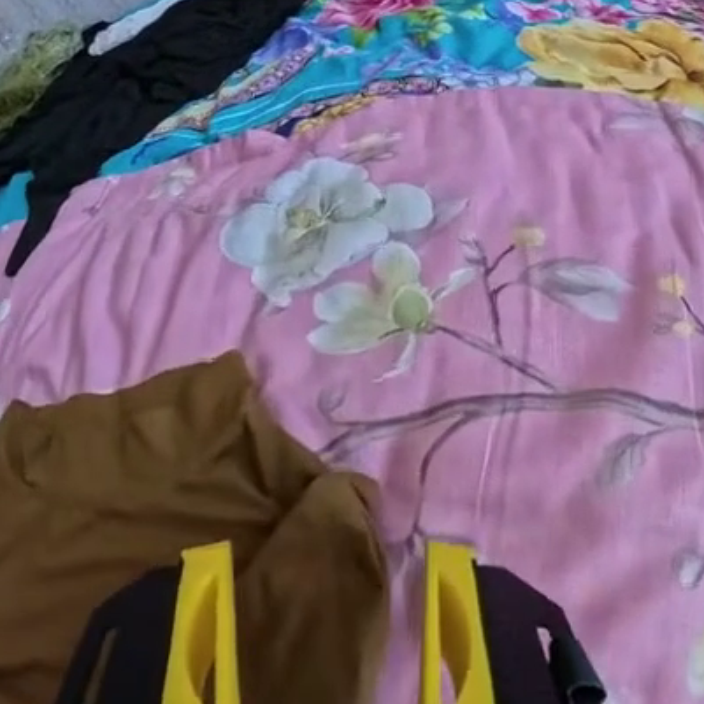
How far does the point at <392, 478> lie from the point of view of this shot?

0.192 m.

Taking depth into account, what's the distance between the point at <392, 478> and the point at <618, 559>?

0.091 m.

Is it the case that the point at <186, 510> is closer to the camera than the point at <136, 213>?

Yes.

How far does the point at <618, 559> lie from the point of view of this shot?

0.151 m.

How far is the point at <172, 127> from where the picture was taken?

0.479 m.

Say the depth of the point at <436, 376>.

0.210 m.

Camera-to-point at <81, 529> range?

0.224 m.

